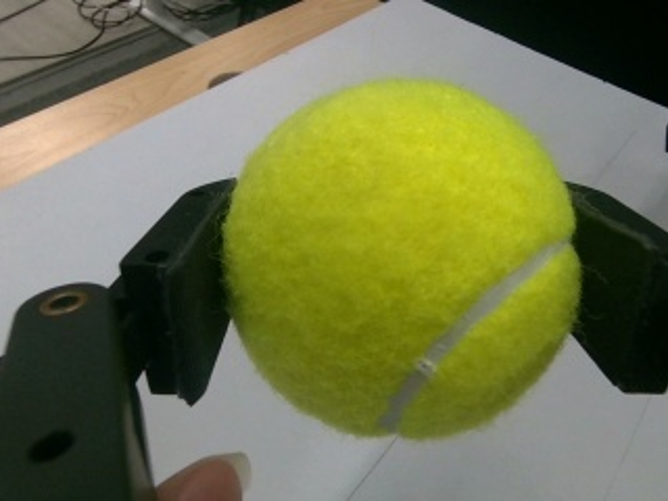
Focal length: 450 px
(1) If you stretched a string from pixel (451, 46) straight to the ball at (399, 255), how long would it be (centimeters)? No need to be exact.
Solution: Best guess: 46 centimeters.
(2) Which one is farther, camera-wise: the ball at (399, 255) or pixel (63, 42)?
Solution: Pixel (63, 42) is farther.
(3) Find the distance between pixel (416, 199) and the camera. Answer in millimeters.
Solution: Its depth is about 71 millimeters.
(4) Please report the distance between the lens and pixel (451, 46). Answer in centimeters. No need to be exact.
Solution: Somewhere near 46 centimeters.
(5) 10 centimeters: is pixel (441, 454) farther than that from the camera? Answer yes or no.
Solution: yes
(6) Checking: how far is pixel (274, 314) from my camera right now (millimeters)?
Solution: 81 millimeters or so.
